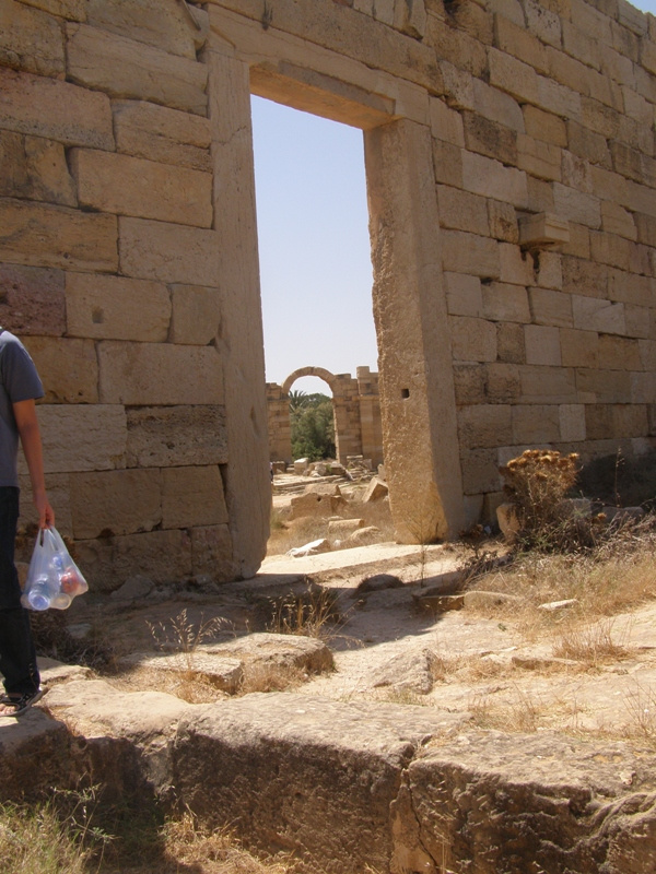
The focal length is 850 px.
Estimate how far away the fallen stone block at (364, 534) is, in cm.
873.4
